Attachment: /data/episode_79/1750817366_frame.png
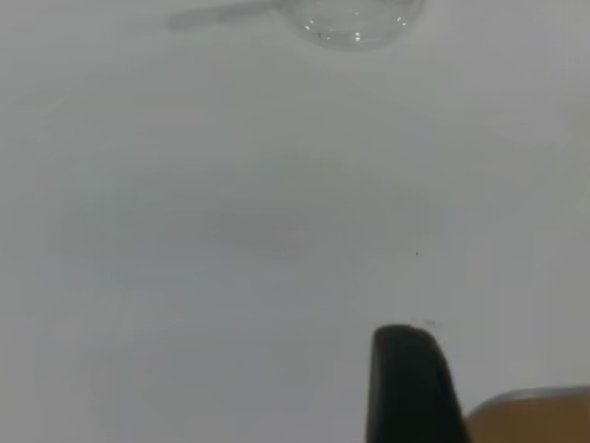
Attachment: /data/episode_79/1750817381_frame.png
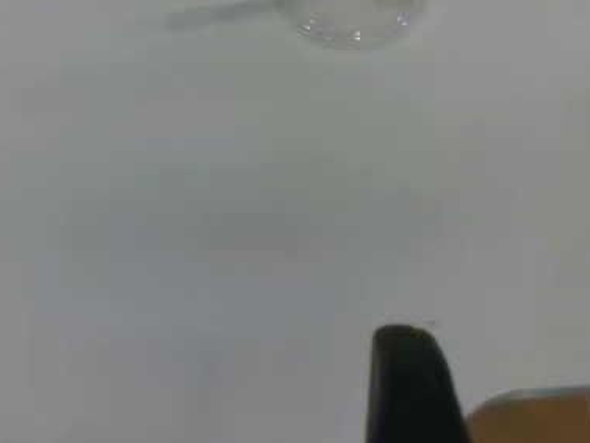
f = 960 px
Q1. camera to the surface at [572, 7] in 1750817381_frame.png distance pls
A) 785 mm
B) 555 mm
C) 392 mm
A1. B)

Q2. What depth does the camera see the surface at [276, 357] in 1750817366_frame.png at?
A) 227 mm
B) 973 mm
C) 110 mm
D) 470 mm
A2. D)

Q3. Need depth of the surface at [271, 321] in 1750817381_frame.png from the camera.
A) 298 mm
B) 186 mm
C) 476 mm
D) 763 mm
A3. C)

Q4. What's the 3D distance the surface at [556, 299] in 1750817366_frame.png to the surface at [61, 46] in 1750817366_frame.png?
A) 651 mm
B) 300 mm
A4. B)

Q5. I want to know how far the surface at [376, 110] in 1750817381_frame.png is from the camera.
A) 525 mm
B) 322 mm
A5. A)

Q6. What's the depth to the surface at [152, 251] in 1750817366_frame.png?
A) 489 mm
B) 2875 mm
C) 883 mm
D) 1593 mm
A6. A)

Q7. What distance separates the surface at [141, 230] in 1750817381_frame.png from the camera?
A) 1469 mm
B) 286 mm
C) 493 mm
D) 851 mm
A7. C)

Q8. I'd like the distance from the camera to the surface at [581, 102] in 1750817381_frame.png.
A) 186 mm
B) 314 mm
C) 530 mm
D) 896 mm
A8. C)

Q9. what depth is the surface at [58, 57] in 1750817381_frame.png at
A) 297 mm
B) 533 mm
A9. B)

